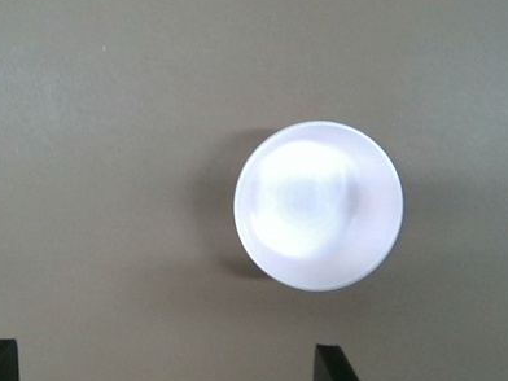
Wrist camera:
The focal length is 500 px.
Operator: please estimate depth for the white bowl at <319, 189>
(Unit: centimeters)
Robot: Roughly 39.5cm.
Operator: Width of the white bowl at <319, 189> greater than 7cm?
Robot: Yes.
